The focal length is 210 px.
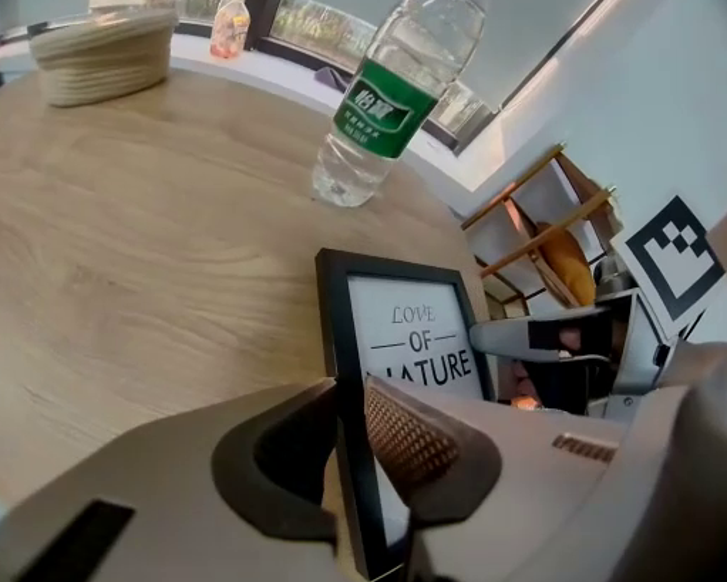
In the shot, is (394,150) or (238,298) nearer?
(238,298)

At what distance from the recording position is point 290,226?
15.7 cm

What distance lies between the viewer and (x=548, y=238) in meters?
0.483

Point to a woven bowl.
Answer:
[104,53]

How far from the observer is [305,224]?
164 millimetres

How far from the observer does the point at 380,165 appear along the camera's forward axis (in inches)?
6.38

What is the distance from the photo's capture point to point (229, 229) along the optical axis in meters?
0.131

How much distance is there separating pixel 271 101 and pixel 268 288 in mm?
291

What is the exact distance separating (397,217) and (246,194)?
0.156m

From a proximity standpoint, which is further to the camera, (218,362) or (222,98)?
(222,98)

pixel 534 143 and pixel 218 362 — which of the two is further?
pixel 534 143

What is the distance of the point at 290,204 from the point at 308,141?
0.118m

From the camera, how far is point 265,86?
0.411 metres

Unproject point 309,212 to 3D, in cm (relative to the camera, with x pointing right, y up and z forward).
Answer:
(-4.6, 6.6, 17.1)

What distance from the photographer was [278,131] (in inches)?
7.88

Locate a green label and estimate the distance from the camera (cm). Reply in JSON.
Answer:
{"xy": [394, 83], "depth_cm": 10.6}

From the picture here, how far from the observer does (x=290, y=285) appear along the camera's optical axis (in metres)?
0.139

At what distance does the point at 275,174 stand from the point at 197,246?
101 millimetres

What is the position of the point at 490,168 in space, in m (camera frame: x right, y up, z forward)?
(0.466, 0.435, 0.651)
